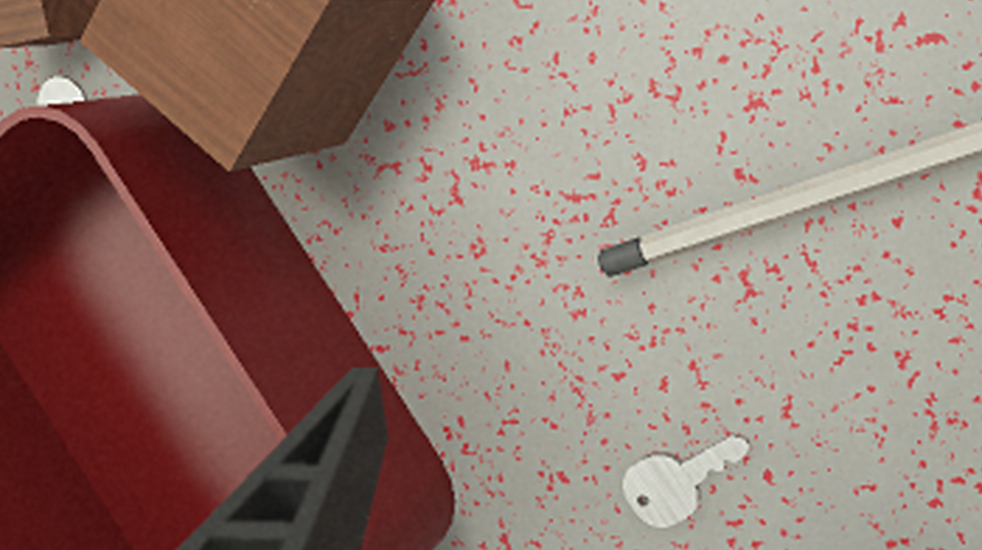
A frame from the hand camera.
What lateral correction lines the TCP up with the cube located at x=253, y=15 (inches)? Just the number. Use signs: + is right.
-4.4

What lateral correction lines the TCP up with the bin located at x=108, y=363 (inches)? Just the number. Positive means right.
-8.1

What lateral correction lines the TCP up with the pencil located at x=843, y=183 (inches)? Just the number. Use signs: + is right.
1.8

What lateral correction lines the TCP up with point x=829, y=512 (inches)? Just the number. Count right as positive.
1.9

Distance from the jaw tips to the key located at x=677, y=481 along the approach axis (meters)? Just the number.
0.125

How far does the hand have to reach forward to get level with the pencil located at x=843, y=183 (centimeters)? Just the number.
14.3

